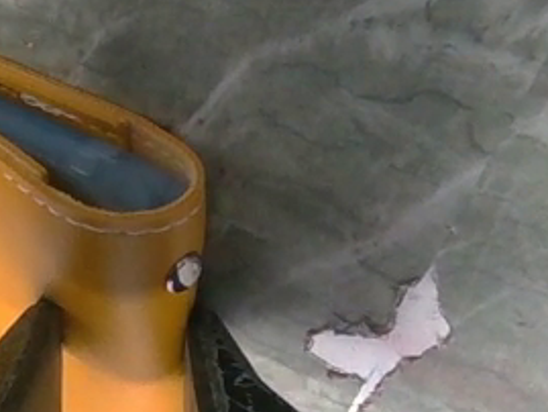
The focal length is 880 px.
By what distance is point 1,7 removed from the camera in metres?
0.123

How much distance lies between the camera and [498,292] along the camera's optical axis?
11.7cm

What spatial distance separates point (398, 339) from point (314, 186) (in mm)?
29

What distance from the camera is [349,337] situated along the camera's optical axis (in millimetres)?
137

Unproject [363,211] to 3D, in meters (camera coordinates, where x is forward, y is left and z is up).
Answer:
(0.118, -0.011, -0.001)

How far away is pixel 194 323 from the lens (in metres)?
0.135

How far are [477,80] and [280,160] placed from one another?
0.030 meters

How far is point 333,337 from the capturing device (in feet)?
0.456

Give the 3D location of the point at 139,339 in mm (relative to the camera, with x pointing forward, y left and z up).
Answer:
(137, 21, -21)

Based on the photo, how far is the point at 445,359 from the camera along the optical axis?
0.427 feet

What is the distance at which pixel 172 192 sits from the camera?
123 mm

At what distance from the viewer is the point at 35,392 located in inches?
3.89

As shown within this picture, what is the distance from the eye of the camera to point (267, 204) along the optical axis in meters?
0.125

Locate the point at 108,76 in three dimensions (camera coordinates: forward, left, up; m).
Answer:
(0.122, 0.023, 0.018)

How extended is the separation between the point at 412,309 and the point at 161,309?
0.037m
